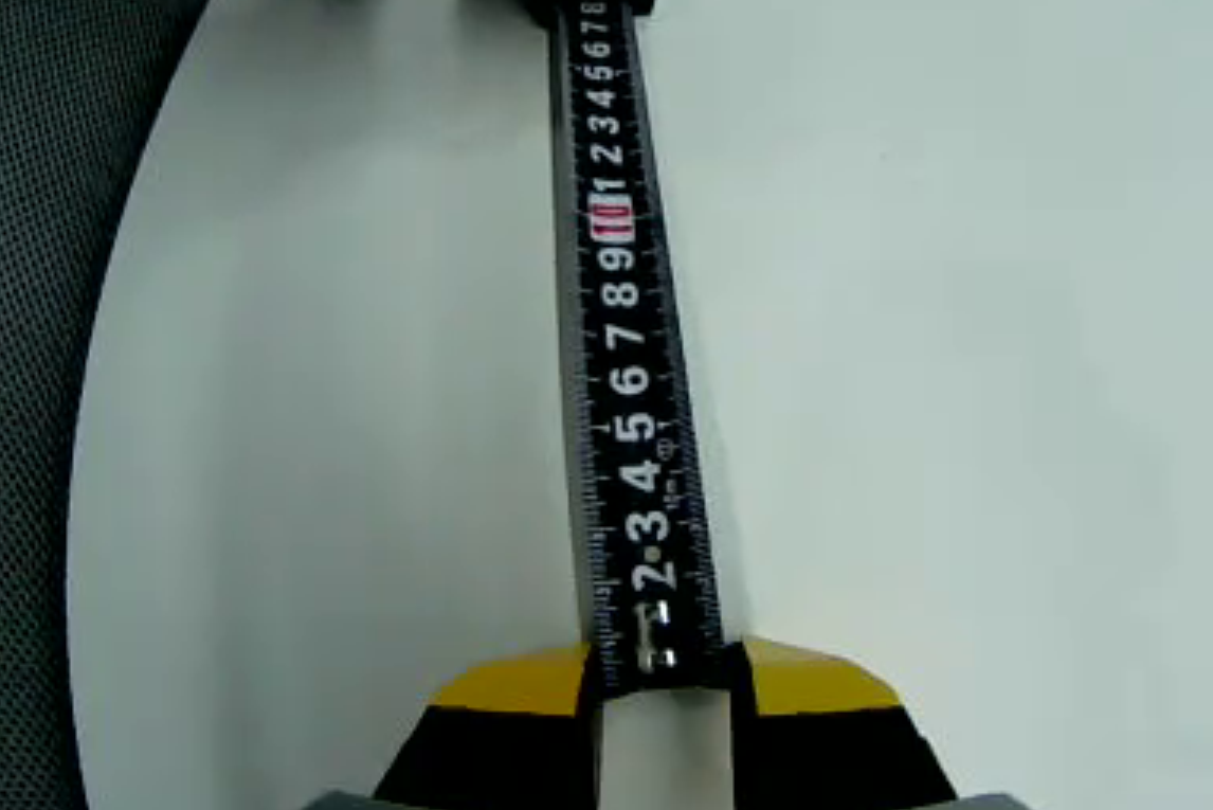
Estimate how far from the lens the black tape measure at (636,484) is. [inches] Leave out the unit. 4.9
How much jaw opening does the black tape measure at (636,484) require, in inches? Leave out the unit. 0.9
